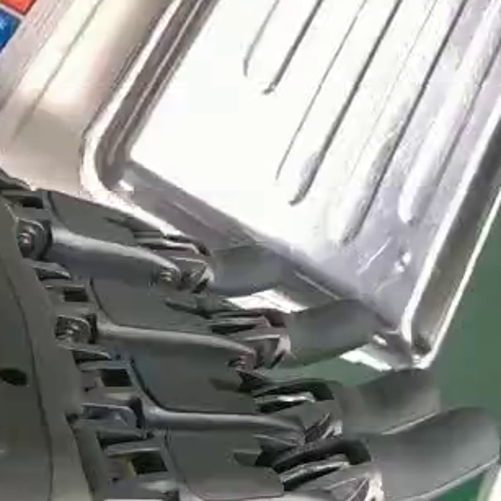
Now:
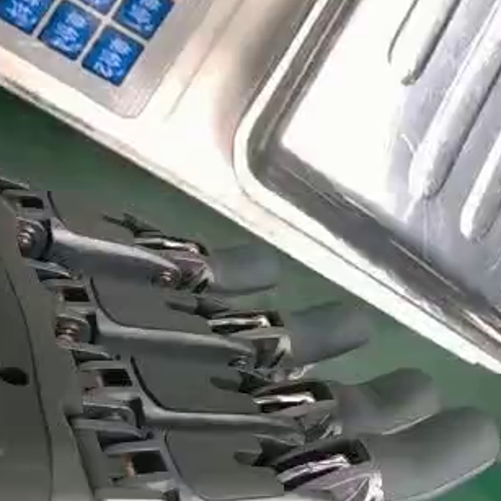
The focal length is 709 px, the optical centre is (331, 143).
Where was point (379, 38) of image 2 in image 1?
[235, 46]
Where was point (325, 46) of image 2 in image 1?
[174, 60]
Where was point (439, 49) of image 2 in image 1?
[297, 56]
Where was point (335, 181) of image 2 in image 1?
[192, 190]
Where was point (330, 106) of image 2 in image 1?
[183, 117]
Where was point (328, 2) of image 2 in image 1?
[175, 18]
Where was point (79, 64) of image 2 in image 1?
out of view
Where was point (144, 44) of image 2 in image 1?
out of view
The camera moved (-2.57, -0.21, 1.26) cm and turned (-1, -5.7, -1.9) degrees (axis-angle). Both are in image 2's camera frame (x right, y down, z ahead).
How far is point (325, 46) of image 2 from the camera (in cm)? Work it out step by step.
Same point in image 1: (174, 60)
Lens distortion: small
With the camera's turn undone = (174, 60) rotated by (1, 5.7, 1.9) degrees = (249, 45)
Shift in x = 249 − 325 = -76 px
Pixels from centre = 249 − 331 = -82 px
Depth = (focal length × move right − pixels from centre × move ahead) ÷ shift = (709 × (-2.57) − (-82) × 1.26) ÷ (-76) = (-1822.13 − (-103.32)) ÷ (-76) = -1718.81 ÷ (-76) = 22.6 cm
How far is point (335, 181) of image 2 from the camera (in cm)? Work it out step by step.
Same point in image 1: (192, 190)
Lens distortion: small
With the camera's turn undone = (192, 190) rotated by (1, 5.7, 1.9) degrees = (263, 174)
Shift in x = 263 − 335 = -72 px
Pixels from centre = 263 − 331 = -68 px
Depth = (focal length × move right − pixels from centre × move ahead) ÷ shift = (709 × (-2.57) − (-68) × 1.26) ÷ (-72) = (-1822.13 − (-85.68)) ÷ (-72) = -1736.45 ÷ (-72) = 24.1 cm
